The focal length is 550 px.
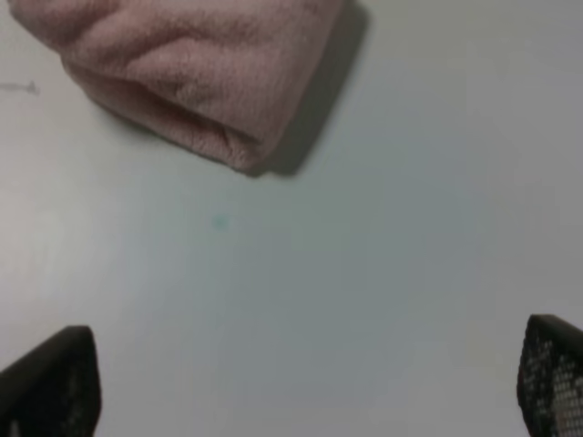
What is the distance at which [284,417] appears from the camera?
1.079ft

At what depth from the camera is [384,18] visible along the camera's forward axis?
43.3 centimetres

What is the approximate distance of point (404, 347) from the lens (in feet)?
1.14

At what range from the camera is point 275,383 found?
336 mm

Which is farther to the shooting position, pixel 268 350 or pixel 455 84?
pixel 455 84

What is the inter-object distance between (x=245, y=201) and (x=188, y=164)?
0.160 feet

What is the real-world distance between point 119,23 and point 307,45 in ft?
0.38

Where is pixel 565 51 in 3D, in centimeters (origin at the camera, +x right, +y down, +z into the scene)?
(20.8, -13.1, 42.9)

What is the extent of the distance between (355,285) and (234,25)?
18.0 centimetres

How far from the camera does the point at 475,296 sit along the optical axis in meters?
0.36

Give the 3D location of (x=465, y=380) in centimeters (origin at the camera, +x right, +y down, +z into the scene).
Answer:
(10.4, 9.7, 34.0)

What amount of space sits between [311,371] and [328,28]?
225 millimetres

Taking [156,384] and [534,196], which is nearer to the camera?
[156,384]

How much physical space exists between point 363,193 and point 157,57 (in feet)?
0.52

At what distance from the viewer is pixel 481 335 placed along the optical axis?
0.35 meters

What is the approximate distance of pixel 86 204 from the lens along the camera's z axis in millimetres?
373

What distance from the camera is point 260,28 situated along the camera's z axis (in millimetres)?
348

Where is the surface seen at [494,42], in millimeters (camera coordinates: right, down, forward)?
(154, -138, 430)

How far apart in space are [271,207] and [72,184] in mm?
135

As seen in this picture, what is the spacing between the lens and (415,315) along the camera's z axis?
0.35 metres
